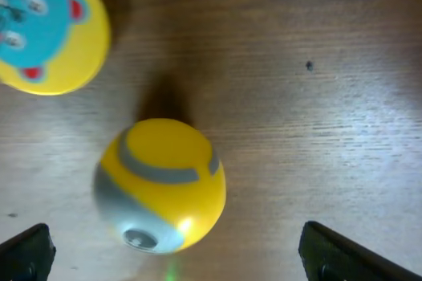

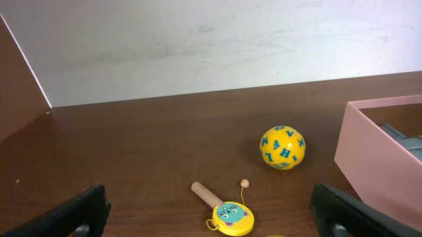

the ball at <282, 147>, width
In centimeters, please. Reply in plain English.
The ball at <282, 147>: about 6.7 centimeters.

